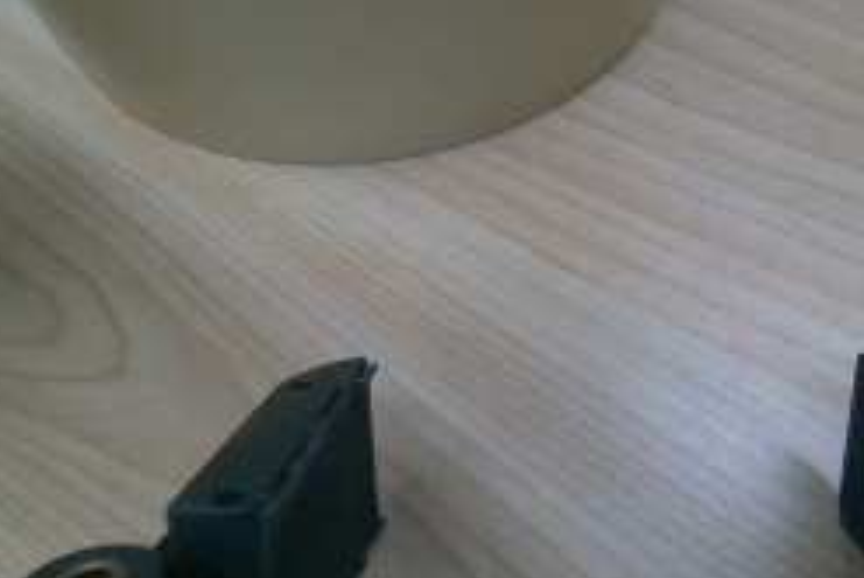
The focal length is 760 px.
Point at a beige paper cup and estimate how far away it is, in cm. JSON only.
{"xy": [285, 47], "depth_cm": 11.5}
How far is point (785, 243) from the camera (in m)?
0.129
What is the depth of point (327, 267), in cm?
12.7
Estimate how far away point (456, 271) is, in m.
0.126
